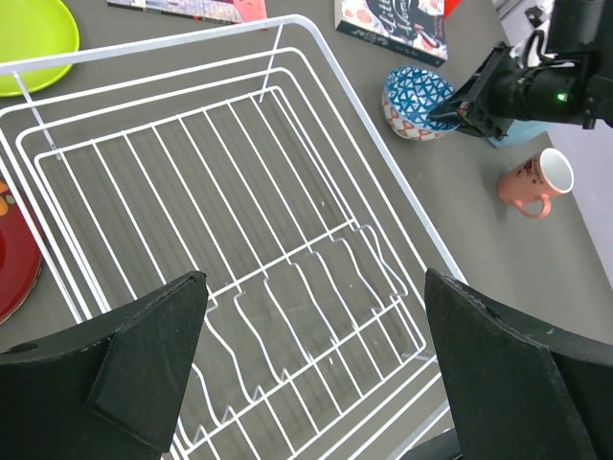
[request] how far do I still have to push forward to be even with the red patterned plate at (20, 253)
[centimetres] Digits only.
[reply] 11.0
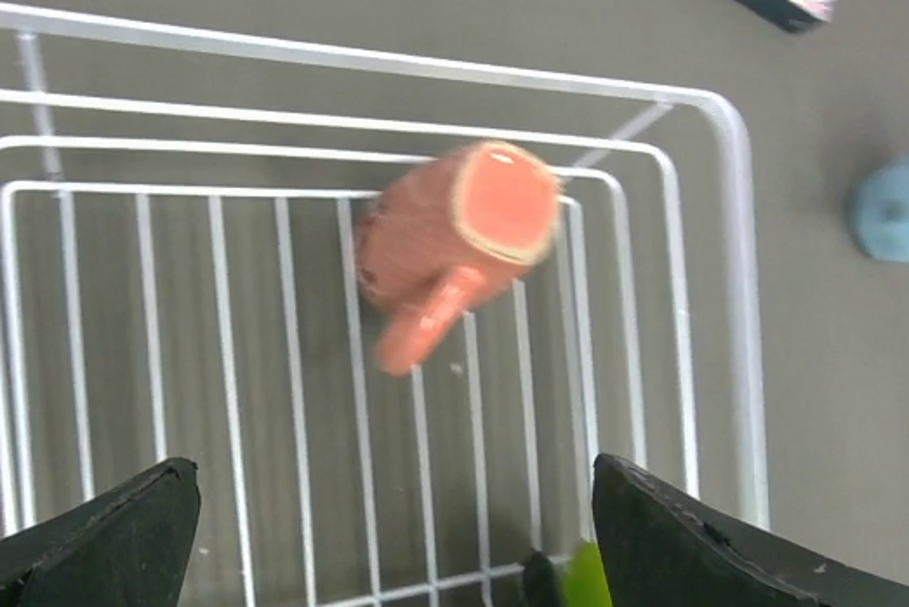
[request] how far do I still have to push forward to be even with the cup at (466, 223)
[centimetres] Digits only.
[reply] 11.9
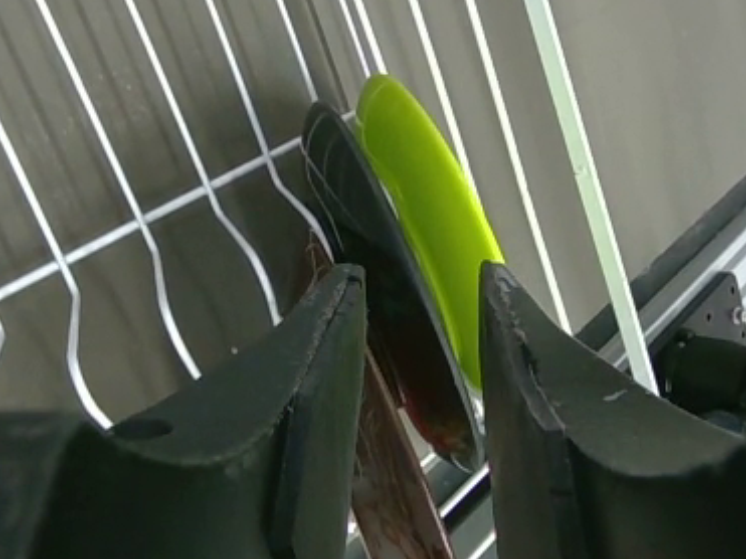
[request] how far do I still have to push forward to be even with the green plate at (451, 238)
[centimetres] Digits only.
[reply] 7.0
